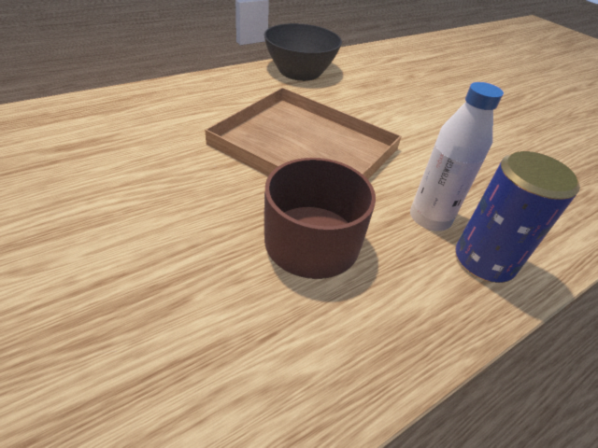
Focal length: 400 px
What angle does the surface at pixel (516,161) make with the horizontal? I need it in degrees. 0°
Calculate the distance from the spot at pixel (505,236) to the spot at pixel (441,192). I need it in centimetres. 8.3 cm
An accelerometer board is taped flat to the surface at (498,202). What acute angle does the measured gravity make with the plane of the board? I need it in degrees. 0°
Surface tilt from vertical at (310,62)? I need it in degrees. 22°
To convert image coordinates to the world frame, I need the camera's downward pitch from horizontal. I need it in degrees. 44°
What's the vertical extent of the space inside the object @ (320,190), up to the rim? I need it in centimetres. 6.6 cm
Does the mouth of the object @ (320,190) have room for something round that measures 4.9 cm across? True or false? True
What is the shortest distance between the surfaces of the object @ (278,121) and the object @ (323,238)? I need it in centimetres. 0.5 cm
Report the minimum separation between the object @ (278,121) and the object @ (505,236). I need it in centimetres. 13.3 cm
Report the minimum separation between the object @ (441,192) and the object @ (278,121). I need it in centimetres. 6.7 cm
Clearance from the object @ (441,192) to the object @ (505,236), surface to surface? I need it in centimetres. 2.1 cm
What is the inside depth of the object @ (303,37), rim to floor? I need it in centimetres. 5.9 cm
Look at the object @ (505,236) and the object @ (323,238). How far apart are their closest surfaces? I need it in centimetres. 10.2 cm
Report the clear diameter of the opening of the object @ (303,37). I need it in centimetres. 13.0 cm
